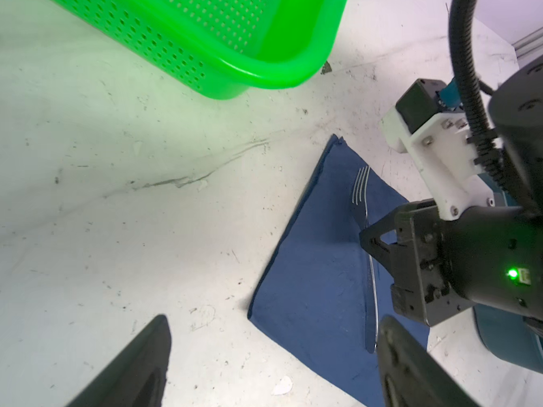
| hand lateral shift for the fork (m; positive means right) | 0.091 |
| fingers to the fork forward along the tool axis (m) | 0.190 |
